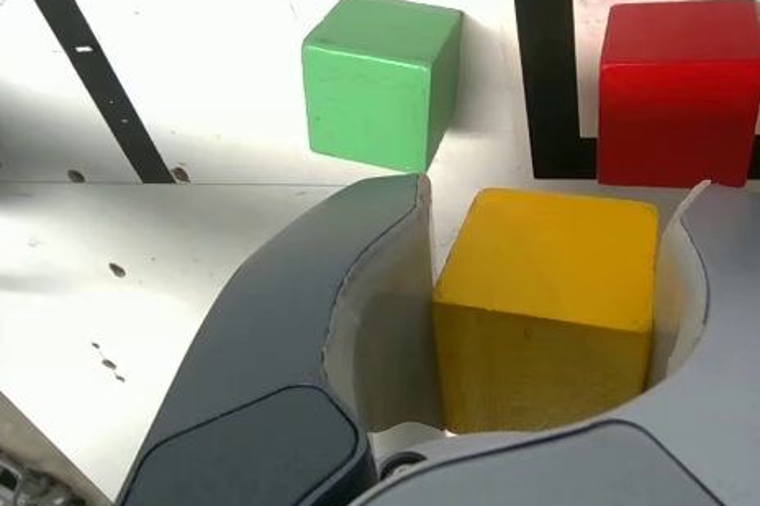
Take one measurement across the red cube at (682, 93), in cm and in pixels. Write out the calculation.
Real size: about 5.4 cm
Opposite edges: (682, 2), (682, 185)
Apparent size = 185 - 2 = 183 px
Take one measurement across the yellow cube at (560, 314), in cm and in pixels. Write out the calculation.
Real size: about 3.6 cm
Opposite edges: (433, 308), (650, 319)
Apparent size = sqrt((650 - 433)^2 + (319 - 308)^2) = 217 px
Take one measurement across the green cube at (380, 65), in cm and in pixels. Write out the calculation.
Real size: about 5.3 cm
Opposite edges: (364, 161), (391, 1)
Apparent size = sqrt((391 - 364)^2 + (161 - 1)^2) = 162 px
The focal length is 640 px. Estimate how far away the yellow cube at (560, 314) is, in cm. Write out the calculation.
Distance from the camera = focal length * real size / apparent size = 640 * 3.6 / 217 = 10.6 cm
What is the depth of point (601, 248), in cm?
11.6
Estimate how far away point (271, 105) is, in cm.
25.6
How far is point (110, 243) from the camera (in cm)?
34.9
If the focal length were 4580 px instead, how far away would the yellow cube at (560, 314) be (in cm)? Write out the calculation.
Distance from the camera = focal length * real size / apparent size = 4580 * 3.6 / 217 = 76.0 cm
